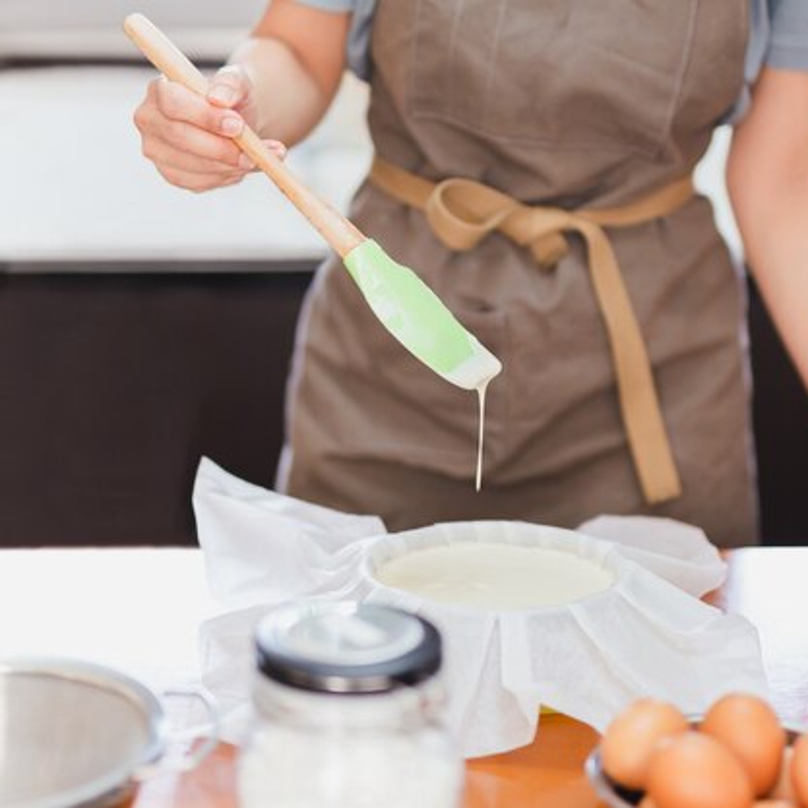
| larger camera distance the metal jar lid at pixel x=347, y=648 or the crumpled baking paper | crumpled baking paper |
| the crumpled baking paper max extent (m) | 0.34 |
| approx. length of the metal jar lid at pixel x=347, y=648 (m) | 0.09 |
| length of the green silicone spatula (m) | 0.31 |
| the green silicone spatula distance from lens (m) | 1.60 |
